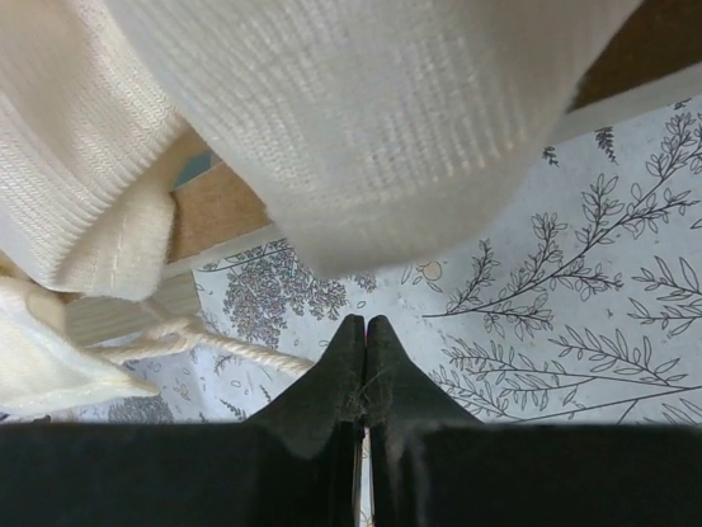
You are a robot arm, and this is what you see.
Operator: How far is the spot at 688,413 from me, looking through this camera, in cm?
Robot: 16.0 centimeters.
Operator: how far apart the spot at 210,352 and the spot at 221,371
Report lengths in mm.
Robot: 14 millimeters.
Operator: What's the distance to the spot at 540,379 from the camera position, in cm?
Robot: 19.1 centimeters.
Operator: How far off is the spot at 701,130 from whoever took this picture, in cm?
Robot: 14.6 centimeters.
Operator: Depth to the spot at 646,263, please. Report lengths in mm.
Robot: 161 millimeters.
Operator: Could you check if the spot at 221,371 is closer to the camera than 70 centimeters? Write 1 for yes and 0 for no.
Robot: 1
